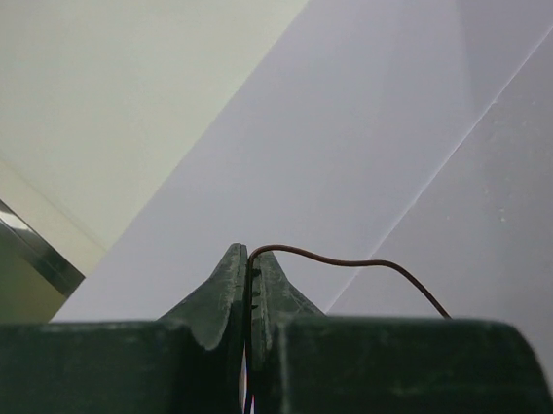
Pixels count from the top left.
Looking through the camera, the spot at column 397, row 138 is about 28.1 in away.
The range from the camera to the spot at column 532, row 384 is 1.3 in.
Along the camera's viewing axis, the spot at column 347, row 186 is 27.9 in out.
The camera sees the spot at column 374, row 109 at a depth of 28.4 in.
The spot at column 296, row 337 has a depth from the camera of 1.4 in.
